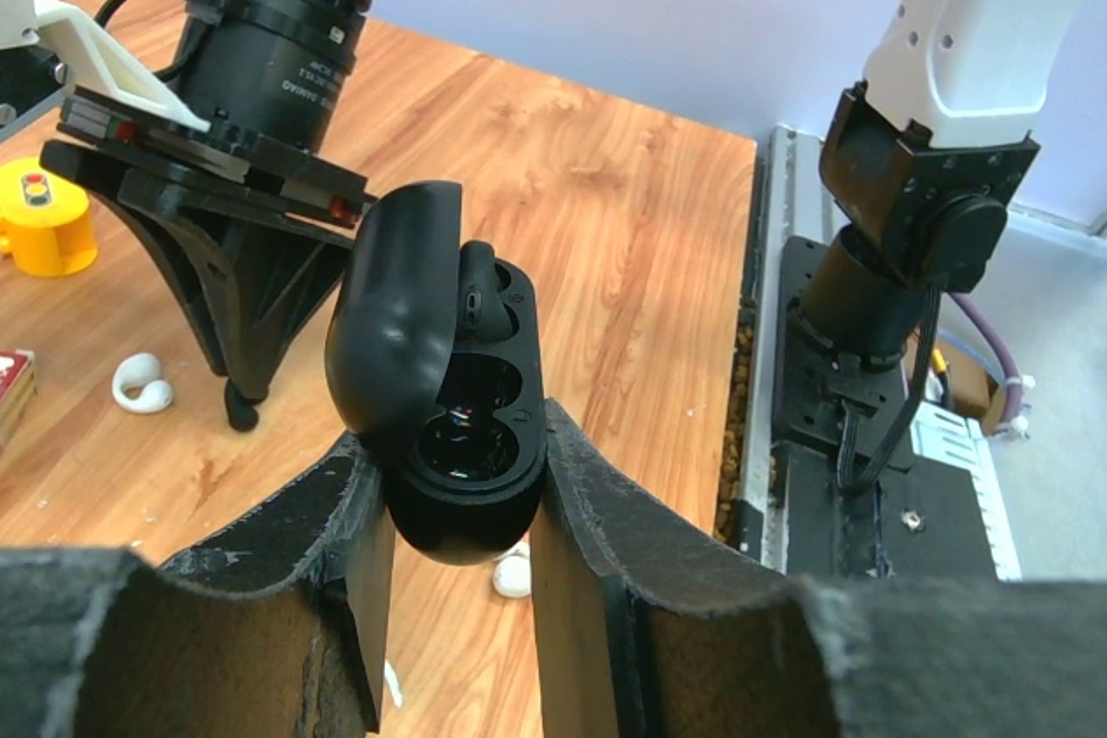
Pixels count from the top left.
I'd like to know the width of the lid. (in mm) Just the number.
17
Distance from camera: which is greater, the seated black bud or the lid?
seated black bud
Where along the depth axis is the charging case, counting from the camera? (in mm) Just the number.
116
